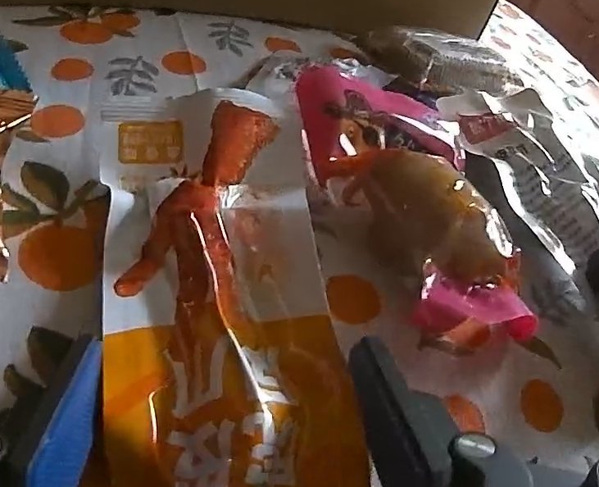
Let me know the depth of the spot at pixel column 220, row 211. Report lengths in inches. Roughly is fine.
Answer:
Roughly 5 in from the viewpoint.
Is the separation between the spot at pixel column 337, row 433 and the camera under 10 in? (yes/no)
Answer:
Yes
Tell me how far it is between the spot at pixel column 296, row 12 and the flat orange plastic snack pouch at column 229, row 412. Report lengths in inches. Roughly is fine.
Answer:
The distance is about 9 in.
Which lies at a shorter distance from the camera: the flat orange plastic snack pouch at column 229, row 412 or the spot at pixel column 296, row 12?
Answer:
The flat orange plastic snack pouch at column 229, row 412, by the look of it.
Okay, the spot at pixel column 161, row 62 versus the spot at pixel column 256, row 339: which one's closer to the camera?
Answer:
The spot at pixel column 256, row 339 is the nearer one.
